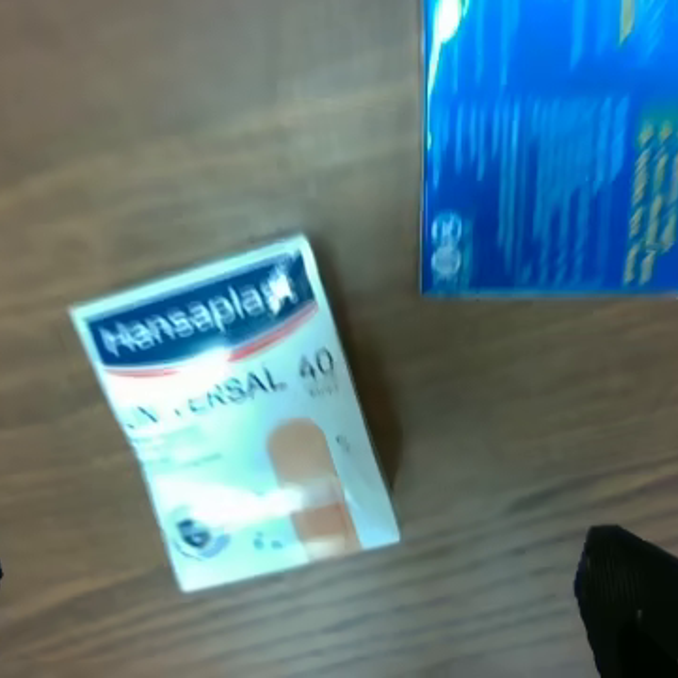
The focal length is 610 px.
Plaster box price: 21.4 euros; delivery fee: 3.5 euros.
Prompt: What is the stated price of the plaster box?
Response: The stated price of the plaster box is 21.4 euros.

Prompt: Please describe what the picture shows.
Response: The picture shows a white Hansaplast plaster box lying on a brown wooden surface, with part of a shiny blue package at the upper right and a dark object at the lower right edge.

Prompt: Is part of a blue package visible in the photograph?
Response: Yes, it is.

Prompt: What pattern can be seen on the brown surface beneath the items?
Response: A wood grain pattern

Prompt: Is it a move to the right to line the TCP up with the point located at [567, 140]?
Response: yes

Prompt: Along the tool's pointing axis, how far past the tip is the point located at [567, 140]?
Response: 0.11 m

